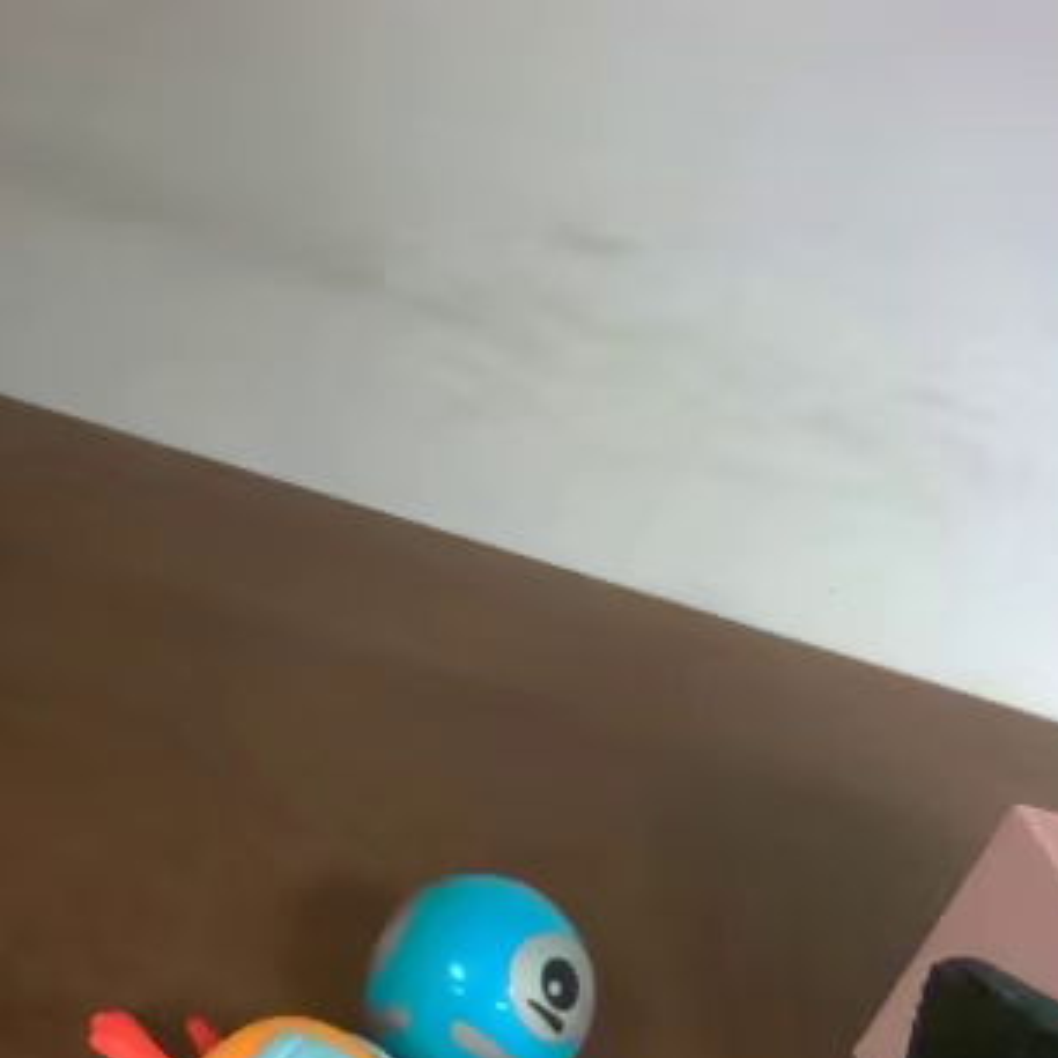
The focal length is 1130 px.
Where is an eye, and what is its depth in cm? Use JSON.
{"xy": [549, 973], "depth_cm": 27.8}
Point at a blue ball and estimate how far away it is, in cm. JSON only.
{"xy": [480, 969], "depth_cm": 27.6}
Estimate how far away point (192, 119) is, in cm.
57.0
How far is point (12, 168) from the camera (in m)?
0.600
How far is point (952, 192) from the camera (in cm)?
51.3
